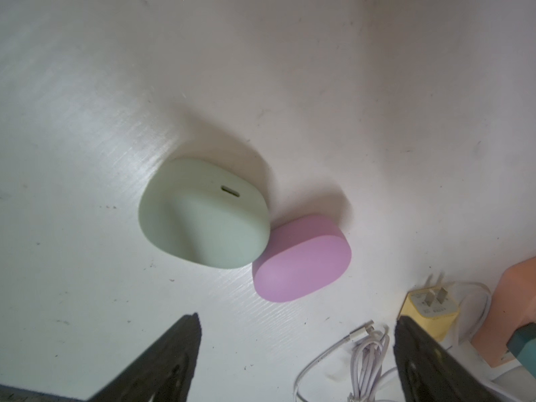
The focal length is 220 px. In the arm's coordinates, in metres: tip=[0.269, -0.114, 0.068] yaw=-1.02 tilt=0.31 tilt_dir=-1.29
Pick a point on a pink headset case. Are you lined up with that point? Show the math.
Pink headset case: at (305, 258)
Spot straight below the gripper: (278, 266)
Offset right in the image ≈ 0.015 m
Offset up in the image ≈ 0.001 m
Image right, in the arm's axes = (cos(yaw), sin(yaw)) = (cos(-1.02), sin(-1.02)) = (0.523, -0.852)
Image up, in the arm's axes = (-sin(yaw), cos(yaw)) = (0.852, 0.523)
Move = offset right * image right + offset up * image up = 0.015 * (0.523, -0.852) + 0.001 * (0.852, 0.523) = (0.009, -0.012) m
Target = tip + move = (0.269, -0.114) + (0.009, -0.012) = (0.278, -0.126) m
Distance to move = sqrt(0.009^2 + (-0.012)^2) = 0.015 m
Lined up (within 0.02 m)? 0.015 < 0.02, so yes
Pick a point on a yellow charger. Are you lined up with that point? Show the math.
Yellow charger: at (430, 307)
Spot straight below the gripper: (278, 266)
Offset right in the image ≈ 0.135 m
Offset up in the image ≈ -0.089 m
Image right, in the arm's axes = (cos(yaw), sin(yaw)) = (cos(-1.02), sin(-1.02)) = (0.523, -0.852)
Image up, in the arm's axes = (-sin(yaw), cos(yaw)) = (0.852, 0.523)
Move = offset right * image right + offset up * image up = 0.135 * (0.523, -0.852) + (-0.089) * (0.852, 0.523) = (-0.005, -0.162) m
Target = tip + move = (0.269, -0.114) + (-0.005, -0.162) = (0.264, -0.276) m
Distance to move = sqrt((-0.005)^2 + (-0.162)^2) = 0.162 m
Lined up (within 0.02 m)? 0.162 >= 0.02, so no
